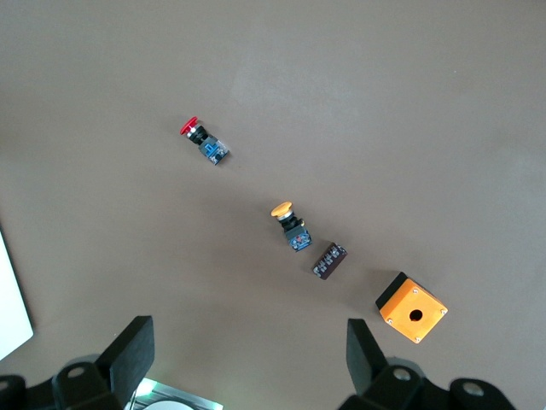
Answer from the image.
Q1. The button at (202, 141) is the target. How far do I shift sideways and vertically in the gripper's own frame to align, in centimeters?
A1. The alignment correction needed for the button at (202, 141) in the end effector's frame is 10.1 centimeters left and 12.0 centimeters up.

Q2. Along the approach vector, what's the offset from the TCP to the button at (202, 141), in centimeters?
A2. The fingertips would draw even with the button at (202, 141) after a forward move of 38.0 centimeters.

